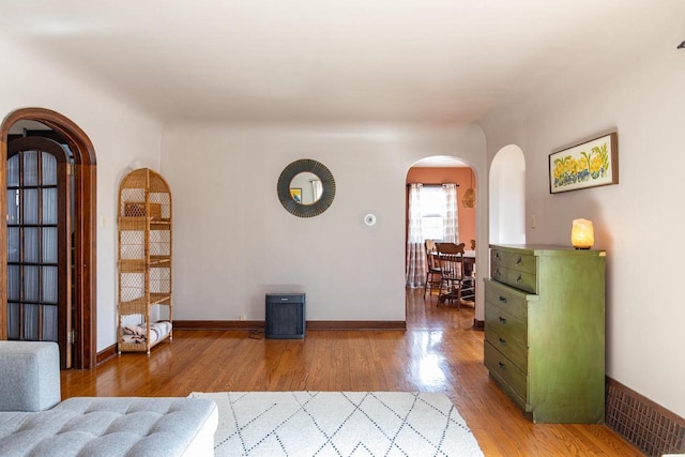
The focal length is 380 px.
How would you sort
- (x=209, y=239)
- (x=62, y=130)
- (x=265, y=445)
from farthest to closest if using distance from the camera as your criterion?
(x=209, y=239)
(x=62, y=130)
(x=265, y=445)

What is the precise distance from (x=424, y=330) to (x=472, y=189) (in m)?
3.28

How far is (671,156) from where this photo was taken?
2.02 meters

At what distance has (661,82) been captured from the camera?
2082mm

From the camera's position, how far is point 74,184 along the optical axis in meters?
3.31

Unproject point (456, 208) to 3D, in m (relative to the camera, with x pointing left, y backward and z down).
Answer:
(-2.34, -7.77, -0.42)

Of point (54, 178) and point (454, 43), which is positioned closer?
point (454, 43)

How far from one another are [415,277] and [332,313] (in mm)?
3600

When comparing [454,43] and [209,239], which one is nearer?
[454,43]

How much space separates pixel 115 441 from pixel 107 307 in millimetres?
2628

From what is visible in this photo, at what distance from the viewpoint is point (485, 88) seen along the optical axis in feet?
10.8

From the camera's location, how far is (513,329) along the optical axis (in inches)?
102

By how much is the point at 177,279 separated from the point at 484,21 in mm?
4158

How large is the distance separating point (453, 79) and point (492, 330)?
204 centimetres

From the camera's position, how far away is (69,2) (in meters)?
2.05

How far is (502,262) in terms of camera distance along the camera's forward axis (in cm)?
287

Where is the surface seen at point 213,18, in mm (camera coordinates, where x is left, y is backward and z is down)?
(755, -2213, -1228)

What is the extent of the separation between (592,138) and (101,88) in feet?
12.9

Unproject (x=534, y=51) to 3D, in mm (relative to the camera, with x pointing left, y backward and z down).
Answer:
(-1310, -2578, -1204)

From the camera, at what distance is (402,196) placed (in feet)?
15.2

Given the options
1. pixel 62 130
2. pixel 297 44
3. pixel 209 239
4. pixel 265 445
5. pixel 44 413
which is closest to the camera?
pixel 44 413

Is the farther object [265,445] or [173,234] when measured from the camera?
[173,234]

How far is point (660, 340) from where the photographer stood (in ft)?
6.86
